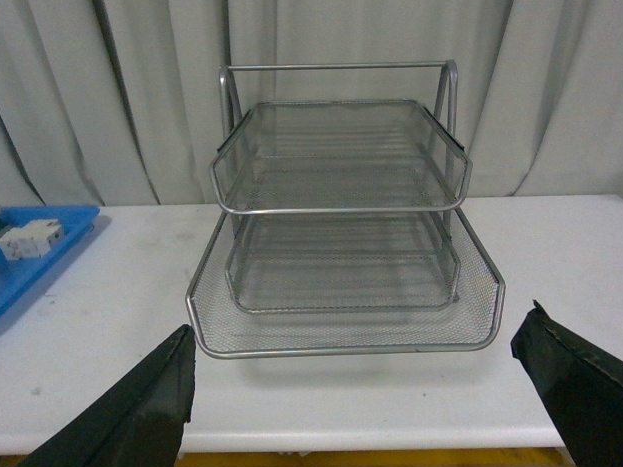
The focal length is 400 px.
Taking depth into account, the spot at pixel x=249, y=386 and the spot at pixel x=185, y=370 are 33.1 centimeters apart.
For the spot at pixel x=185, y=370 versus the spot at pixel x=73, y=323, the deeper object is the spot at pixel x=73, y=323.
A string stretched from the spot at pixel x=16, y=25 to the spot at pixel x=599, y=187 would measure 98.5 centimeters.
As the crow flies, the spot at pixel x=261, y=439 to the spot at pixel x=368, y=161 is 46.8 centimeters.
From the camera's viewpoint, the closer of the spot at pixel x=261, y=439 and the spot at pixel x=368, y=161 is the spot at pixel x=261, y=439.
